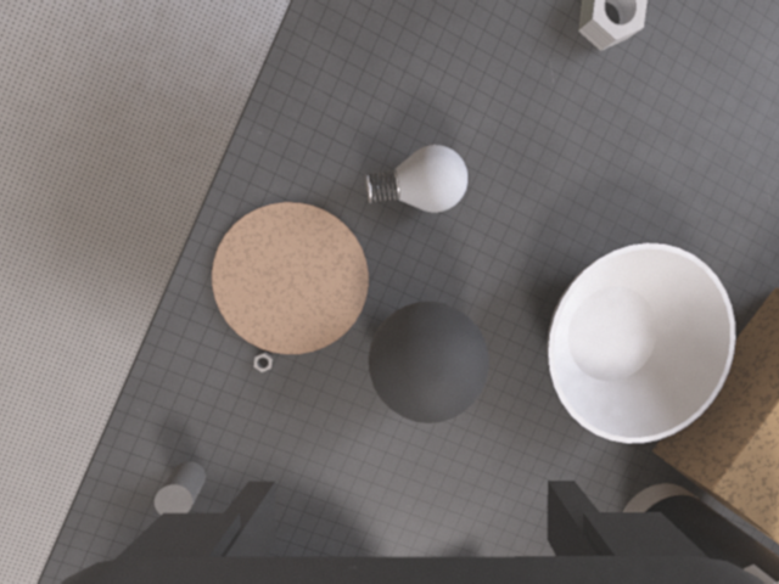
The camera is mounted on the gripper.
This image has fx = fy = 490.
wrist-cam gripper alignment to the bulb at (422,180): 0.2 inches right / 4.6 inches up.
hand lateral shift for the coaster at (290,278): 2.8 inches left.
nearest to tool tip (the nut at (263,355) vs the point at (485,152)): The nut at (263,355).
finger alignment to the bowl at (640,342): 6.0 inches right / 0.9 inches up.
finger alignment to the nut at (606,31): 4.5 inches right / 8.2 inches up.
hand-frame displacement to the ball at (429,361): 0.3 inches right / 0.9 inches up / 3.9 inches forward.
